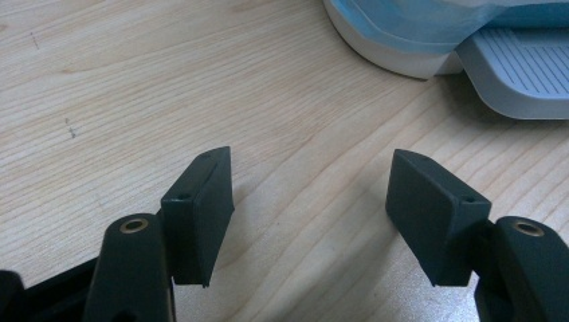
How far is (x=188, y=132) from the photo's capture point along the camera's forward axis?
0.397 feet

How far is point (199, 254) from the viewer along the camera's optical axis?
0.066 metres

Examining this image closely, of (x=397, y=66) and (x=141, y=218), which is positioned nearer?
(x=141, y=218)

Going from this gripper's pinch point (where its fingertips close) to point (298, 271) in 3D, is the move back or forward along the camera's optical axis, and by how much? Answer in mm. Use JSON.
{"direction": "back", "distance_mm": 17}

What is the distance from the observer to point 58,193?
0.107 metres

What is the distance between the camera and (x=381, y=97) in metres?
0.131

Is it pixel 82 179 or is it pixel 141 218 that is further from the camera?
pixel 82 179

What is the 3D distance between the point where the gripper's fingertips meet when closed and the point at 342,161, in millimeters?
14

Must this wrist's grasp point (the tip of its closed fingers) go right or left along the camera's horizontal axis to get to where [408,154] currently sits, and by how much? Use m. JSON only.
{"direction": "right", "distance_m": 0.027}

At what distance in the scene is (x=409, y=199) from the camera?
82 millimetres

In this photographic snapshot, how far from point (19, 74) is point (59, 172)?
63 millimetres

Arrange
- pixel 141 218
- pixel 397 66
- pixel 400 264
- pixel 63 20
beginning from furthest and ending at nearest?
pixel 63 20, pixel 397 66, pixel 400 264, pixel 141 218

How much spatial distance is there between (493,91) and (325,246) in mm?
78

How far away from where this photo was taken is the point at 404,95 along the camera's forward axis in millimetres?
131

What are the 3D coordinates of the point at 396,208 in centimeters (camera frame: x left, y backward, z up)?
(-3.7, -9.4, -1.6)

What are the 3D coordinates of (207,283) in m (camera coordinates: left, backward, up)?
(0.018, -0.068, -0.029)

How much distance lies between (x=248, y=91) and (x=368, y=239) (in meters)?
0.080

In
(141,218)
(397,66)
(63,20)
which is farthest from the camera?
(63,20)

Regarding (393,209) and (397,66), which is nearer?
(393,209)

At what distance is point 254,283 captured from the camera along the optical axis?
0.093 m

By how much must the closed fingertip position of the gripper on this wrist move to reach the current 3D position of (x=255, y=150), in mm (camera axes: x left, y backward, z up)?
(22, -5, 11)

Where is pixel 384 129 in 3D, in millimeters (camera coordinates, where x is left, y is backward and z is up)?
(-43, -122, 13)

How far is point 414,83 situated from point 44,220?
16.0cm

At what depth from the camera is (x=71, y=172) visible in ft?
0.366

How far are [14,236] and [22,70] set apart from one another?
0.084 metres

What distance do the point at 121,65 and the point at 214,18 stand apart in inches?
2.12

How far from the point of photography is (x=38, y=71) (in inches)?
5.37
